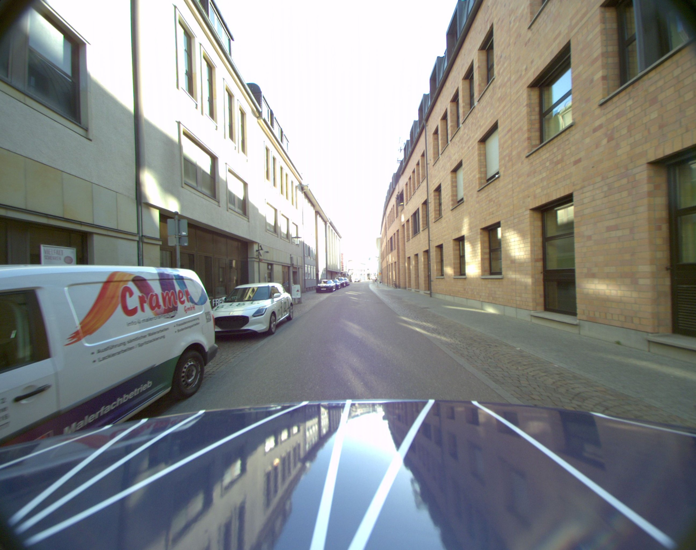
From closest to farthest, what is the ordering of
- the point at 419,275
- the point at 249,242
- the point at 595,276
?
the point at 595,276 < the point at 249,242 < the point at 419,275

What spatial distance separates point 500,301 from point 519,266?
65.2 inches

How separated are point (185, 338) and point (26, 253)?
4.18m

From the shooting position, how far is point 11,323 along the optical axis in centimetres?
177

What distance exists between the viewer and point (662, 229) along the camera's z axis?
4.43 m

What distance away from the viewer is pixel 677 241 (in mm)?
4361

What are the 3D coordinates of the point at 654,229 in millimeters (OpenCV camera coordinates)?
(5541, -868, 4436)

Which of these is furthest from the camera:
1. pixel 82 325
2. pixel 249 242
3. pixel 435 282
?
pixel 435 282

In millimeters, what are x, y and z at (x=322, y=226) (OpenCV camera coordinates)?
(-4399, -8159, 39287)

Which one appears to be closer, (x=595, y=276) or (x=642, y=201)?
(x=642, y=201)

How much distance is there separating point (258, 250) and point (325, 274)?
25.6 m

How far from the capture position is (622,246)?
4906mm

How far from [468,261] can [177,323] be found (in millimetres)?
11728

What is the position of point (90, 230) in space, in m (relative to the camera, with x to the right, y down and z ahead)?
(-5.97, -1.08, 5.64)

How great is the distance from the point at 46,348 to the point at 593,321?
8703mm

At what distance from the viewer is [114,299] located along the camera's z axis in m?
2.52

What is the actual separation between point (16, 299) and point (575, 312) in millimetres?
9318

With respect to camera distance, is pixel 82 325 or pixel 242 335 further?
pixel 242 335

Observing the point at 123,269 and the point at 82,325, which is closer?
the point at 82,325

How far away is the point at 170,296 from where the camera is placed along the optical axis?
3.31m

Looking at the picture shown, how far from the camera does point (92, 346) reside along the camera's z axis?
2.19 m

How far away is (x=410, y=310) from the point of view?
12.3 meters

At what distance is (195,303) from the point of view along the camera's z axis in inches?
148
